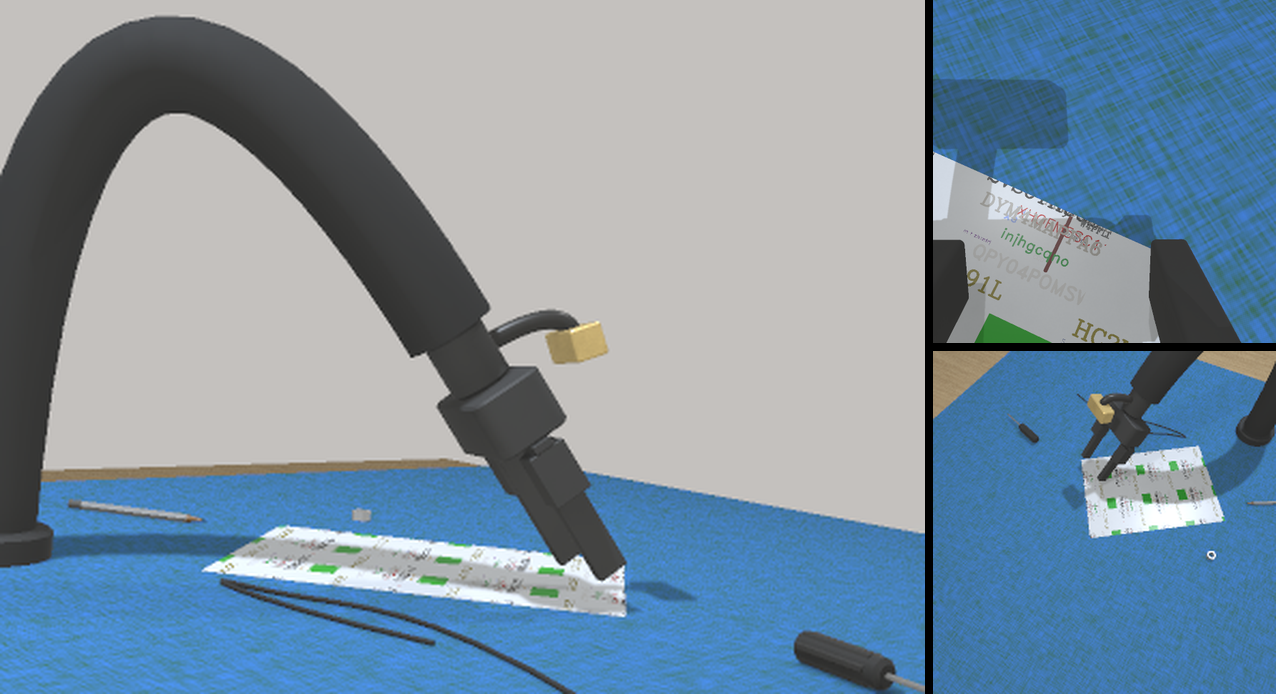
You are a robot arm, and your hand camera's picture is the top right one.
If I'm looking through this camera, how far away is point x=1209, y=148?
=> 19.0 cm
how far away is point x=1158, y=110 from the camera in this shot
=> 19.5 cm
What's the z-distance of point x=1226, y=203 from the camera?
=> 18.1 cm
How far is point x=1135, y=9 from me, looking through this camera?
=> 21.5 cm
